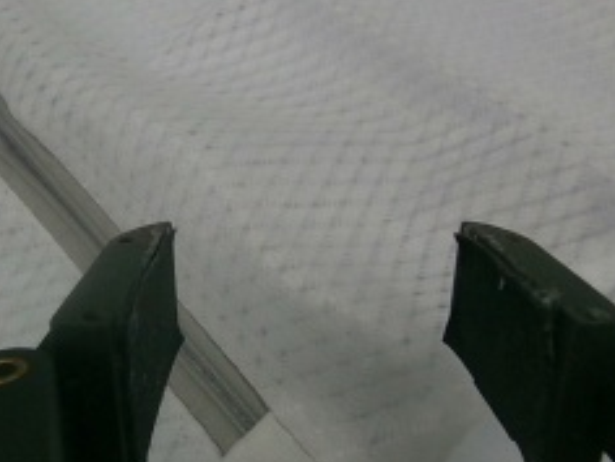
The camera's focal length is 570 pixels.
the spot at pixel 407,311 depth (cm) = 13.3
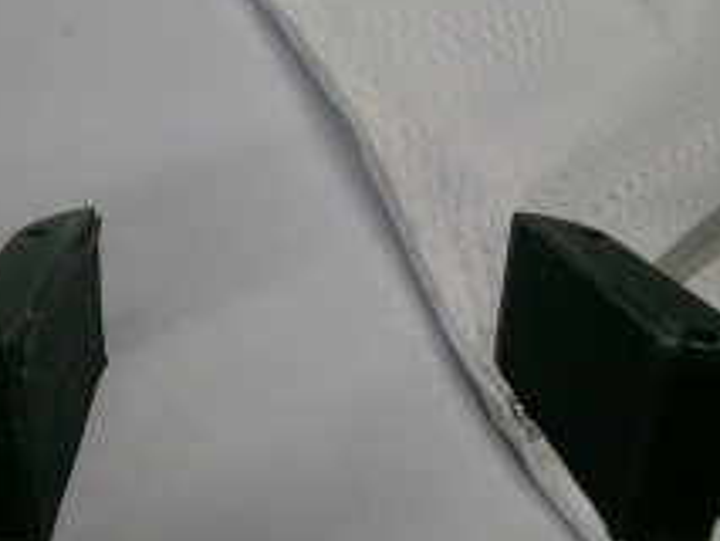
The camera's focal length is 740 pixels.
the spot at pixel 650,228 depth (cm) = 21.2
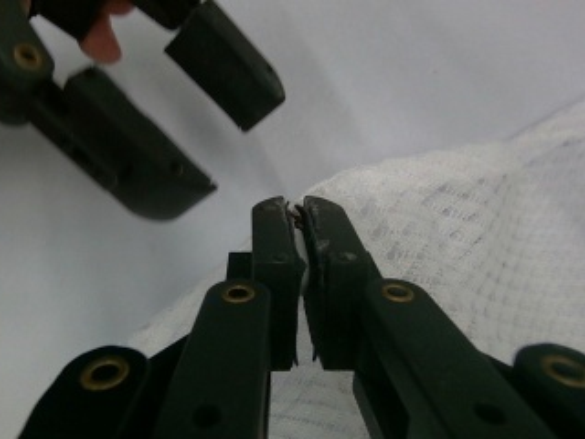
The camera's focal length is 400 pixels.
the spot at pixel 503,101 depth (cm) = 16.7
